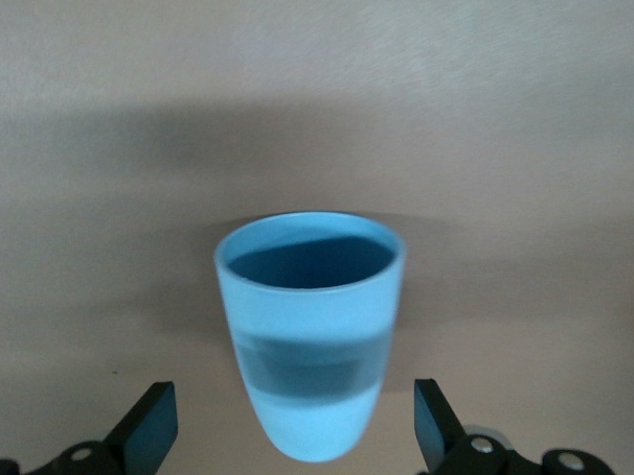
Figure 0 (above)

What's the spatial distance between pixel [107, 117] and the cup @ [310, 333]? 14.2cm.
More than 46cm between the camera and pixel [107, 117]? No.
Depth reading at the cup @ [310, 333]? 15.9cm.
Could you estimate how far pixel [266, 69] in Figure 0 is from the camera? 18.7cm.
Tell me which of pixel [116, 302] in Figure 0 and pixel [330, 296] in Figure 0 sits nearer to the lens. Pixel [330, 296] in Figure 0.
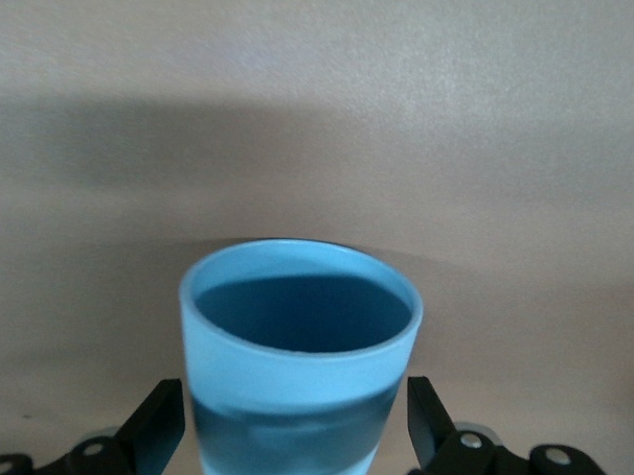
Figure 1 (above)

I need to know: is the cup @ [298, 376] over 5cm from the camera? Yes.
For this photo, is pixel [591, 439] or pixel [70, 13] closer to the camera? Pixel [70, 13].
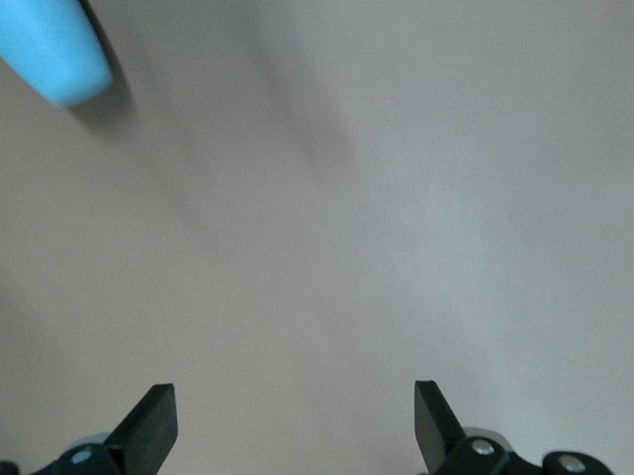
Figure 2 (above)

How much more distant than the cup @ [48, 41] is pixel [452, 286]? 9.8cm.
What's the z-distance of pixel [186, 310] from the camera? 42.5cm.
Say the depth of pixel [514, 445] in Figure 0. 26.4cm.
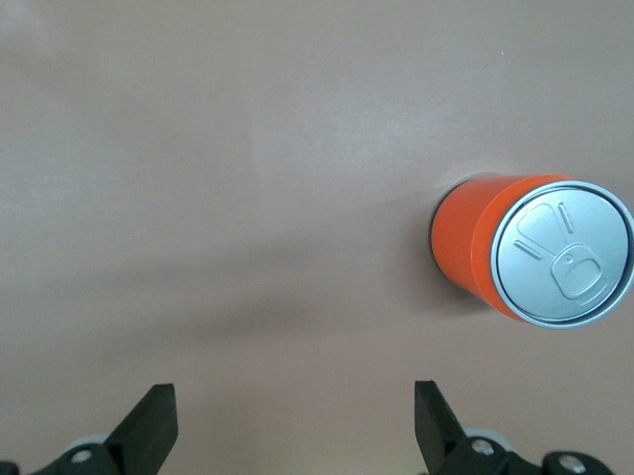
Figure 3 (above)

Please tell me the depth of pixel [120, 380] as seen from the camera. 67.4cm.
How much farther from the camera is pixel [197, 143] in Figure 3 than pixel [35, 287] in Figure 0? 39.3cm.
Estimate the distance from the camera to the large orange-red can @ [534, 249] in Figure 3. 43.7cm.
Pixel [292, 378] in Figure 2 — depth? 44.0cm.
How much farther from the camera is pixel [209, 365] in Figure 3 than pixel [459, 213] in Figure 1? 49.9cm.
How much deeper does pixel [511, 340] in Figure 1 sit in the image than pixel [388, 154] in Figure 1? 3.0cm.
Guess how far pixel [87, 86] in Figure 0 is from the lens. 19.1cm.
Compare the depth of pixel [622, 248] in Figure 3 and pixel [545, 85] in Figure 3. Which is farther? Pixel [545, 85] in Figure 3.
